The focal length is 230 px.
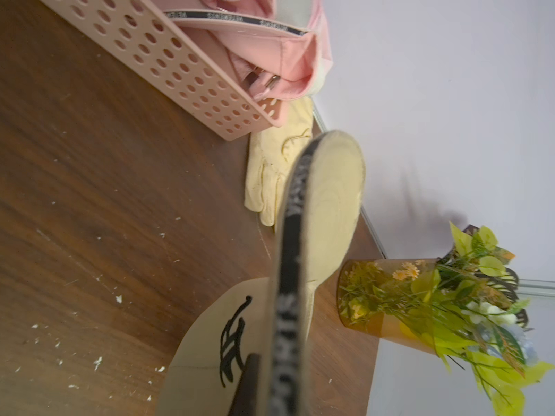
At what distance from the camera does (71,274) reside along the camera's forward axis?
0.172 m

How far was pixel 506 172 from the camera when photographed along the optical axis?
1.409ft

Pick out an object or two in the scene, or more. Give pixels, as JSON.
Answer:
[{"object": "brim", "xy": [331, 201]}]

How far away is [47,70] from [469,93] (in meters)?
0.504

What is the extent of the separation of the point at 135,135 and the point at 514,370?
525 millimetres

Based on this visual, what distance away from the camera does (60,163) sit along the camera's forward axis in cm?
17.5

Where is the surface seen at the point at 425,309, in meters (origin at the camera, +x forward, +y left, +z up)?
(0.396, -0.243, -0.158)

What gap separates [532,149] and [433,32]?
9.05 inches

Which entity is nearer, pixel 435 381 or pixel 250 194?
pixel 250 194

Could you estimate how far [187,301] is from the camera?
24.5cm

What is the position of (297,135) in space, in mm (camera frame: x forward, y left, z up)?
(412, -32, 114)

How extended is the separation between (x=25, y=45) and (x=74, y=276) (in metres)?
0.166

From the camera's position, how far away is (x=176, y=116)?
0.841 feet

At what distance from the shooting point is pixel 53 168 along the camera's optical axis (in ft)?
0.563

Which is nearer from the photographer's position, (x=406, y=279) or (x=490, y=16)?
(x=490, y=16)

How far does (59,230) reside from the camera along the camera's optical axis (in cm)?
17.0

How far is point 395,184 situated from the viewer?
52.9 centimetres

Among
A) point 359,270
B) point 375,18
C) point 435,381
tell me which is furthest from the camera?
point 435,381
